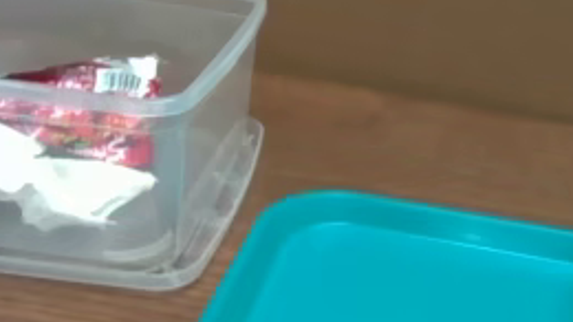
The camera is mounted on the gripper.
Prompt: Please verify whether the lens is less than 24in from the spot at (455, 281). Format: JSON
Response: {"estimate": true}

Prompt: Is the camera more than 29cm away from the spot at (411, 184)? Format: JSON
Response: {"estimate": true}

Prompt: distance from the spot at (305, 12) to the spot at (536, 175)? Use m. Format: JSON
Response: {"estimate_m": 0.232}

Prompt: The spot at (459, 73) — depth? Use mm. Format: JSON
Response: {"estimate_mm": 586}

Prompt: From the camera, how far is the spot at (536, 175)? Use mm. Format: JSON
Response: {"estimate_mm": 499}

